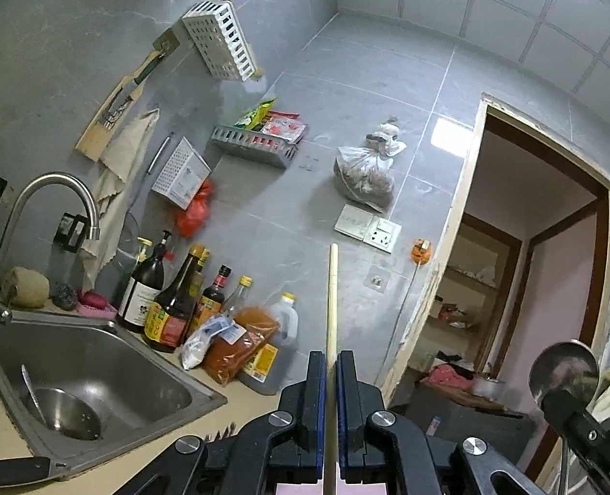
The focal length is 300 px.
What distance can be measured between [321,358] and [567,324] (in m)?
1.584

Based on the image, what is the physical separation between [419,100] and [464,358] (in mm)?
1769

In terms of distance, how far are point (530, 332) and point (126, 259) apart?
78.13 inches

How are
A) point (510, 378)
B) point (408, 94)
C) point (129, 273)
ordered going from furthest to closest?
1. point (510, 378)
2. point (408, 94)
3. point (129, 273)

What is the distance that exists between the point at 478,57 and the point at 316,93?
0.772 metres

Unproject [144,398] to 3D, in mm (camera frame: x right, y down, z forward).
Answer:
(-344, 301, 495)

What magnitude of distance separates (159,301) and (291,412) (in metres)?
0.648

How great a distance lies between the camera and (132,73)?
0.491 meters

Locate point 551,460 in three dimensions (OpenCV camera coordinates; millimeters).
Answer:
(824, 687, 528)

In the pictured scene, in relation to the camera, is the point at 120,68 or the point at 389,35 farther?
the point at 389,35

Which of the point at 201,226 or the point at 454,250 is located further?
the point at 454,250

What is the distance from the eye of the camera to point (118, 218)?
0.575 metres

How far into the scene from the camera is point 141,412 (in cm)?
47.9

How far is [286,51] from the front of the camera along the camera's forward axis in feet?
3.242

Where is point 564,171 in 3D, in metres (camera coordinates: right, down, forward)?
(1.096, -0.379, 0.888)

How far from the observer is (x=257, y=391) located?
2.106ft

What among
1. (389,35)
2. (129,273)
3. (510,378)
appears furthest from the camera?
(510,378)

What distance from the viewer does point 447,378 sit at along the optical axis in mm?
1563

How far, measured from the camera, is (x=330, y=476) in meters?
0.084

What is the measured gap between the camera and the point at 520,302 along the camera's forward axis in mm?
1622

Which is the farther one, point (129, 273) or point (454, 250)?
point (454, 250)

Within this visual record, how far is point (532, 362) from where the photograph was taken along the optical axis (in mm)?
1187

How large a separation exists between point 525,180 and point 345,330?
1752 mm
